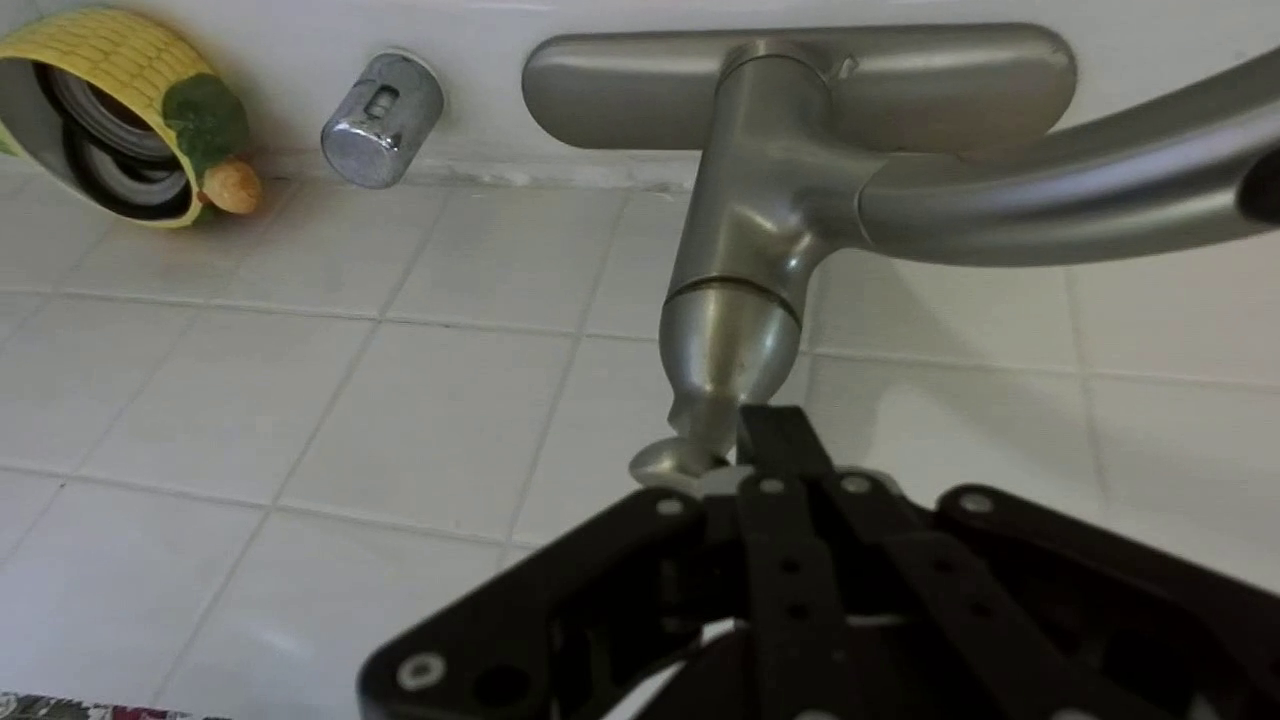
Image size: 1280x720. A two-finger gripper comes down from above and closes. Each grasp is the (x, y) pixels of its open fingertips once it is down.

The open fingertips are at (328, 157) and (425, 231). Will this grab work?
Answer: No

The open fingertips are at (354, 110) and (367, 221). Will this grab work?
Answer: No

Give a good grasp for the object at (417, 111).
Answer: [[329, 79], [435, 166]]

